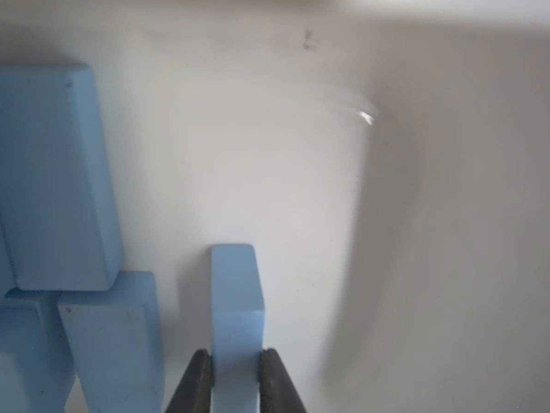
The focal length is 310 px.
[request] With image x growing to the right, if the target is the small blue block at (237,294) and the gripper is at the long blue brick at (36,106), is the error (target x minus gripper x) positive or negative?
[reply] Positive
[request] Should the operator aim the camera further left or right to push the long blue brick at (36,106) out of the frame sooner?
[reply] Right
